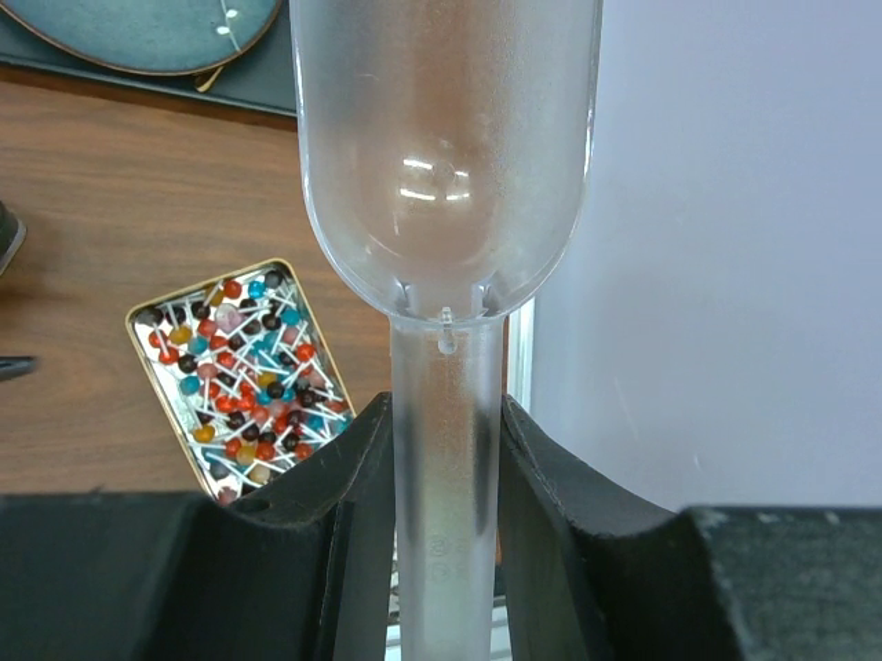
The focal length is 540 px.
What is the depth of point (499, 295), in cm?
11.7
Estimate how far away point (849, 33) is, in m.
0.319
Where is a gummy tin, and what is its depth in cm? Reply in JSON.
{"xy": [230, 347], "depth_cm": 40.4}
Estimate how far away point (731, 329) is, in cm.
37.9
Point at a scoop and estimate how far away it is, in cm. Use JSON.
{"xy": [445, 110], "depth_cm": 10.0}
